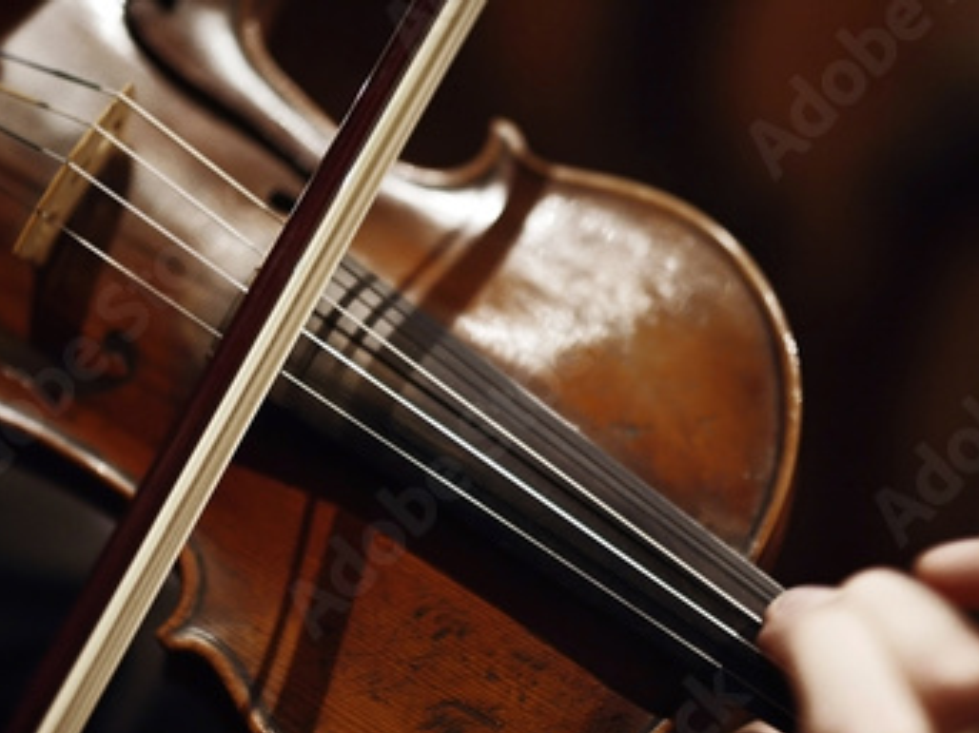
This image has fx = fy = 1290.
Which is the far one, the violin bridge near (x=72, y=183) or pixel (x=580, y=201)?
Pixel (x=580, y=201) is the more distant one.
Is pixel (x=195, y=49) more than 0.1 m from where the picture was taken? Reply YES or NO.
YES
